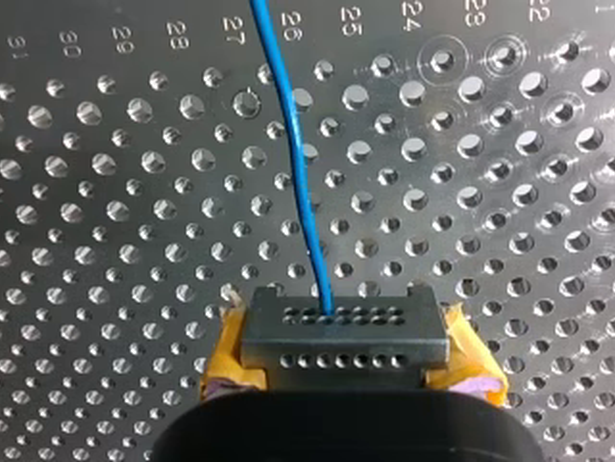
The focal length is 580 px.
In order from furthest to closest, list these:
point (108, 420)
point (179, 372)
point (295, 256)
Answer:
1. point (108, 420)
2. point (179, 372)
3. point (295, 256)

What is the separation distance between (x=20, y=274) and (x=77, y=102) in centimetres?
8.9

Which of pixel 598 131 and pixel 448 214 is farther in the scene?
pixel 448 214

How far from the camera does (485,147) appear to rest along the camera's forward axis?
206 millimetres

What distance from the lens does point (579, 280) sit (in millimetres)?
225

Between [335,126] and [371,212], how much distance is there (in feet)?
0.120

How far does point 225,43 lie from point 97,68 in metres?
0.049

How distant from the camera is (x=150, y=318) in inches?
10.36

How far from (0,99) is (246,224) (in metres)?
0.102

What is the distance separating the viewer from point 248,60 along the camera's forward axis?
20.4 centimetres

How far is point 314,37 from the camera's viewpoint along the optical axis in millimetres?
198

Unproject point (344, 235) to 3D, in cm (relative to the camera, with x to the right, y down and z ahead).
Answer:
(1.5, 0.2, 23.1)

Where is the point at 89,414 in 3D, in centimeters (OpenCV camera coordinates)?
(-11.1, 9.3, 29.8)

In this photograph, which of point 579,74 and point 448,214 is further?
point 448,214

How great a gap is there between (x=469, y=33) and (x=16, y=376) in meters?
0.260

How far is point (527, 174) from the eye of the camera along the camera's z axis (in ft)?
0.684

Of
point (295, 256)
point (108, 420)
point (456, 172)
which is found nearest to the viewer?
point (456, 172)

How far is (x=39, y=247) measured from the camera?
254 millimetres

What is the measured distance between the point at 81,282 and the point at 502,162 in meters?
0.183

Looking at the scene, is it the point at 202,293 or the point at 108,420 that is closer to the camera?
the point at 202,293

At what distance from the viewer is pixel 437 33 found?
191mm

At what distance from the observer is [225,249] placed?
0.244 metres

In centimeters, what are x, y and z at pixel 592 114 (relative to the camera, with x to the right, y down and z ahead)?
(9.7, -4.0, 19.6)
